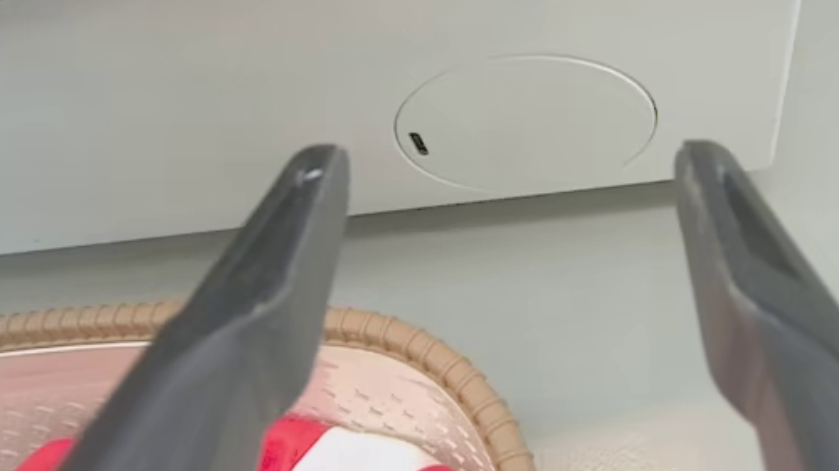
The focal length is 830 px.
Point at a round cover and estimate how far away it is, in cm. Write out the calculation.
Location: (523, 121)
Opposite edges: (395, 129), (656, 116)
Size in pixels = √((656 − 395)² + (129 − 116)²) = 261 px
True size ≈ 12.1 cm
Depth = focal length × true size / size in pixels = 830 × 12.1 / 261 = 38.5 cm
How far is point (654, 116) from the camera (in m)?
0.39
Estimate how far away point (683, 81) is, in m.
0.37
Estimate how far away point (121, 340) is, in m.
0.31
